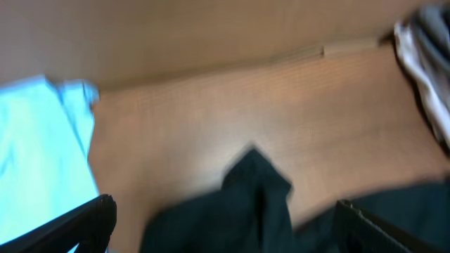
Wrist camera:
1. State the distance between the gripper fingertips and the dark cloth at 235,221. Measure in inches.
About 9.7 inches.
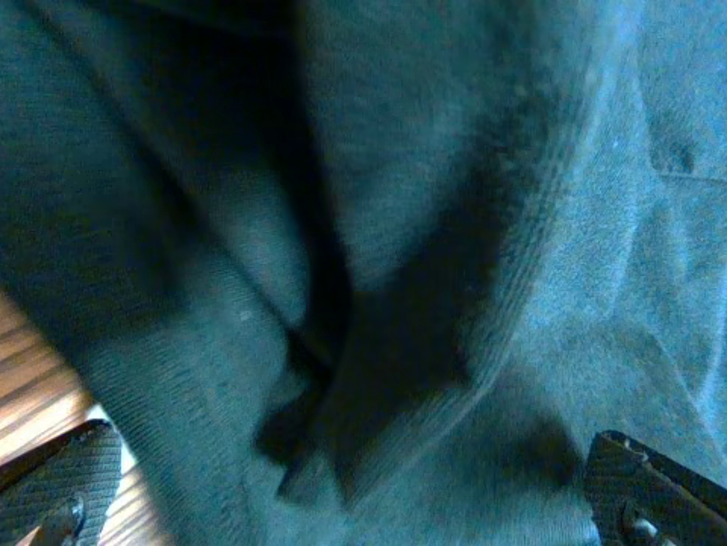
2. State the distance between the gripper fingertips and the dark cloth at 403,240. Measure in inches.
About 1.6 inches.
